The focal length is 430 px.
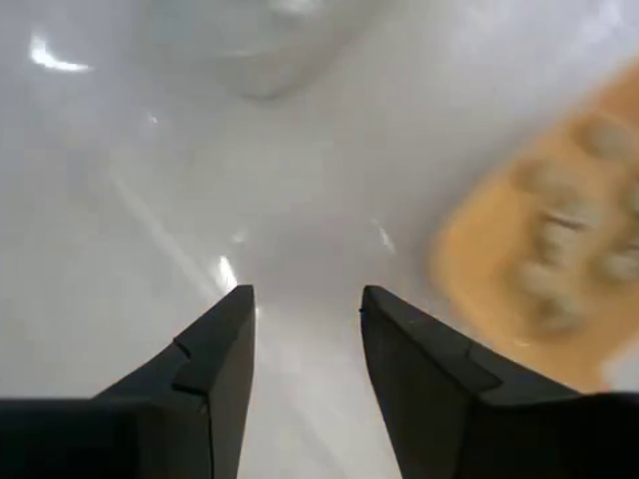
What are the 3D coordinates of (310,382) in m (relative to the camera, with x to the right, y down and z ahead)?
(-0.006, 0.084, 0.256)

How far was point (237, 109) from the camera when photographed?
0.836 feet

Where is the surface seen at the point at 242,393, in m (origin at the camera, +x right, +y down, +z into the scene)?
(-0.015, 0.030, 0.084)

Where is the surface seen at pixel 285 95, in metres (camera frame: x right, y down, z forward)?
(-0.021, -0.085, 0.254)

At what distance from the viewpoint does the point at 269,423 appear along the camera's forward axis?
0.841 feet

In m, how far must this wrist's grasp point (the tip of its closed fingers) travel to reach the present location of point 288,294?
0.148

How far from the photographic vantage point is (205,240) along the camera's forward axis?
0.256m

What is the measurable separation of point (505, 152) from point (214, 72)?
17.4 cm

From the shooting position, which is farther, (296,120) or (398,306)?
(296,120)

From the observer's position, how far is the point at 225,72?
0.252 m

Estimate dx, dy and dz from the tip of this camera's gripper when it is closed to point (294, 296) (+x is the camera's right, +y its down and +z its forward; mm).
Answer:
(-14, 15, 146)

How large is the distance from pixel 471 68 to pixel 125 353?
0.265 meters

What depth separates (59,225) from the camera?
255 mm

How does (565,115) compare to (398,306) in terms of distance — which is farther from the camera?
(565,115)

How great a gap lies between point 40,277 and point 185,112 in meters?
0.138

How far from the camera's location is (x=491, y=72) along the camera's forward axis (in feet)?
0.837

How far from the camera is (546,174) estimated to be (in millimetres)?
248

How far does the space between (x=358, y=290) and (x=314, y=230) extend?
0.043 m

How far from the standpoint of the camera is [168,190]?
0.837 ft

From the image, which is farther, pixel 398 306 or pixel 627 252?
pixel 627 252

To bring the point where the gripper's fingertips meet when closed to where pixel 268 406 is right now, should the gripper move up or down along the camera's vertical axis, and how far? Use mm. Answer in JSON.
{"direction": "down", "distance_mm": 81}

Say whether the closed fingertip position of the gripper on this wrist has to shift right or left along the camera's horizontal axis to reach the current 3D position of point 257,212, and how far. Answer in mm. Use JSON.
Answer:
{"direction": "left", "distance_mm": 37}

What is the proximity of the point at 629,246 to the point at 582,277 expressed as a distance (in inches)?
1.12

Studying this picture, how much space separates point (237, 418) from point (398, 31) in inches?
9.48

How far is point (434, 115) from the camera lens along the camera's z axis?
0.839 ft
